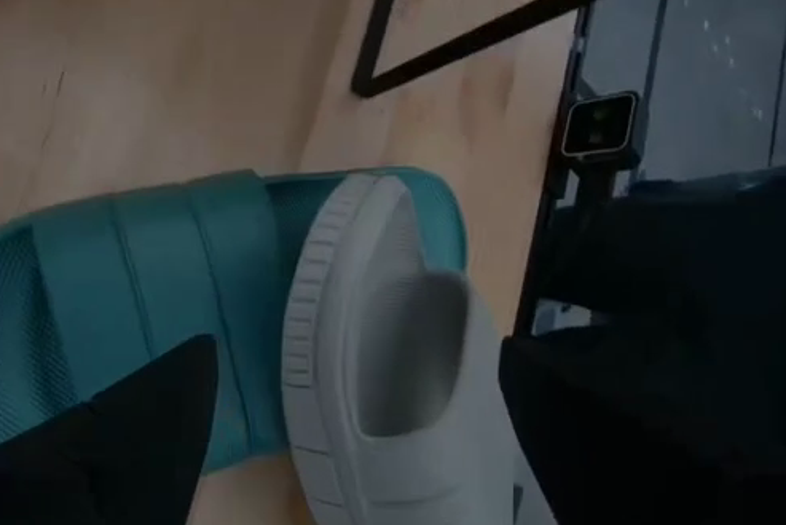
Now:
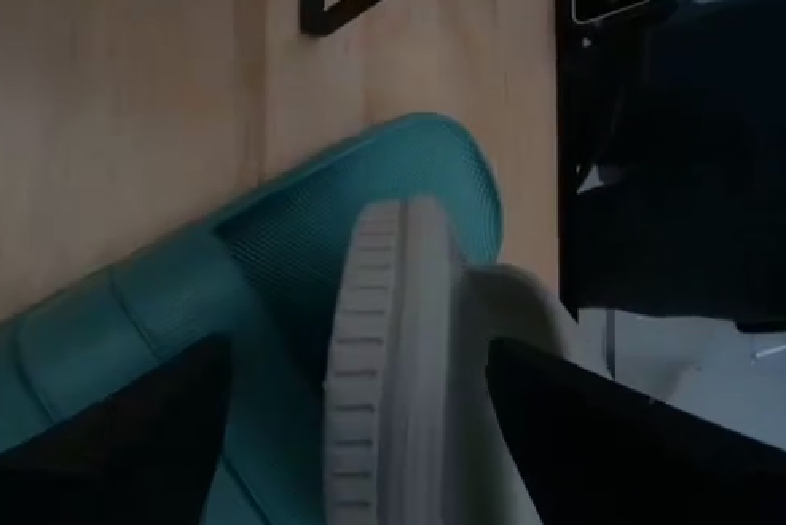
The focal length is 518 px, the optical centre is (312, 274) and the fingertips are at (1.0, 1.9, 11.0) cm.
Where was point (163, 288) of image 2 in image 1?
[219, 204]
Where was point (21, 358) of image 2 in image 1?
[115, 215]
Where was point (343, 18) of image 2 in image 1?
[382, 86]
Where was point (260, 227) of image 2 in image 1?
[285, 200]
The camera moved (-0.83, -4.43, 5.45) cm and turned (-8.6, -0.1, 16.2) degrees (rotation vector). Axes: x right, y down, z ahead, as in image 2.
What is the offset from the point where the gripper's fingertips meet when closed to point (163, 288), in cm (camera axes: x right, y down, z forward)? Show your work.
In image 1: (219, 204)
Lens distortion: small
Without the rotation = (219, 204) rotated by (8.6, 0.1, -16.2) degrees = (190, 154)
Shift in y = 154 − 288 = -134 px
Pixels from centre = 154 − 274 = -120 px
Depth = (focal length × move down − pixels from centre × move ahead) ÷ shift = (518 × (-4.43) − (-120) × 5.45) ÷ (-134) = (-2294.74 − (-654)) ÷ (-134) = -1640.74 ÷ (-134) = 12.2 cm
Right of the camera = (x − centre x) × depth ÷ focal length = (163 − 312) × 12.2 ÷ 518 = -3.5 cm
Down from the camera = (y − centre y) × depth ÷ focal length = (288 − 274) × 12.2 ÷ 518 = 0.3 cm
Offset = (right, down, depth) − fingertips = (-3.5, 0.3, 12.2) − (1.0, 1.9, 11.0) = (-4.5, -1.6, 1.2) cm
Between the fingers? no
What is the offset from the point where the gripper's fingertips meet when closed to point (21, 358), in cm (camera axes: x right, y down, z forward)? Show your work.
In image 1: (115, 215)
Lens distortion: small
Without the rotation = (115, 215) rotated by (8.6, 0.1, -16.2) degrees = (92, 195)
Shift in y = 195 − 358 = -163 px
Pixels from centre = 195 − 274 = -79 px
Depth = (focal length × move down − pixels from centre × move ahead) ÷ shift = (518 × (-4.43) − (-79) × 5.45) ÷ (-163) = (-2294.74 − (-430.55)) ÷ (-163) = -1864.19 ÷ (-163) = 11.4 cm
Right of the camera = (x − centre x) × depth ÷ focal length = (21 − 312) × 11.4 ÷ 518 = -6.4 cm
Down from the camera = (y − centre y) × depth ÷ focal length = (358 − 274) × 11.4 ÷ 518 = 1.8 cm
Offset = (right, down, depth) − fingertips = (-6.4, 1.8, 11.4) − (1.0, 1.9, 11.0) = (-7.4, -0.1, 0.4) cm
Between the fingers? no
